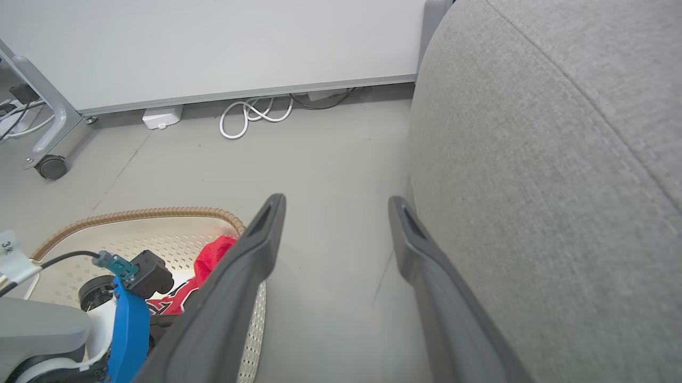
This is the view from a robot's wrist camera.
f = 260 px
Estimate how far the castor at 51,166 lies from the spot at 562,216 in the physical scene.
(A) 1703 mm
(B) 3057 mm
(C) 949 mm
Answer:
C
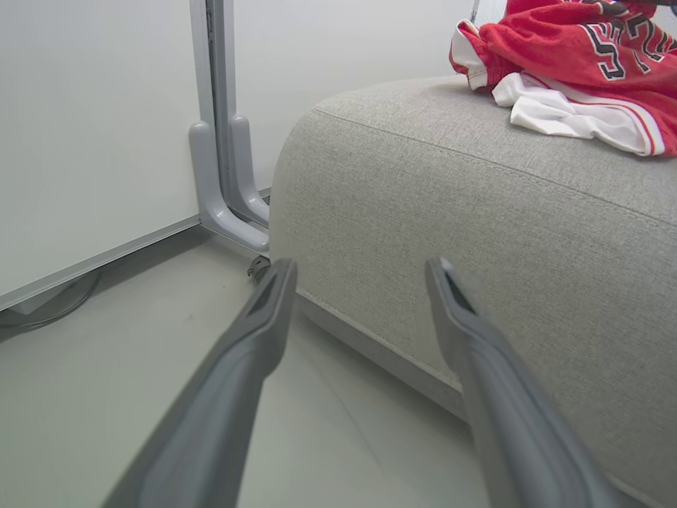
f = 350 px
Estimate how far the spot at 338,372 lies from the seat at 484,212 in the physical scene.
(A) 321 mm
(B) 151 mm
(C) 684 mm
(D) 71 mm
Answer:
A
